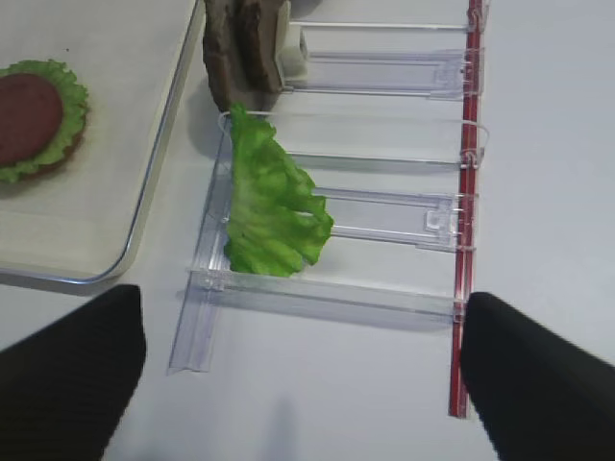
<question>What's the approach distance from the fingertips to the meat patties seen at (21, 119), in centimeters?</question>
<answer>26.0 centimeters</answer>
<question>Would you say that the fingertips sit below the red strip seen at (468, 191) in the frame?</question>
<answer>Yes</answer>
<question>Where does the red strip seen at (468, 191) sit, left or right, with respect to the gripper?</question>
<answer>Right</answer>
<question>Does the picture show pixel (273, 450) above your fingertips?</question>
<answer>No</answer>
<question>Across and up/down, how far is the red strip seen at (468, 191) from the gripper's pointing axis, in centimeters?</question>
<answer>11.0 centimeters to the right; 3.4 centimeters down</answer>
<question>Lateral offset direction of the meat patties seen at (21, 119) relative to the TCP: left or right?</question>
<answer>Left</answer>
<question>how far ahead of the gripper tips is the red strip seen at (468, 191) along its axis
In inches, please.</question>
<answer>7.8 inches</answer>
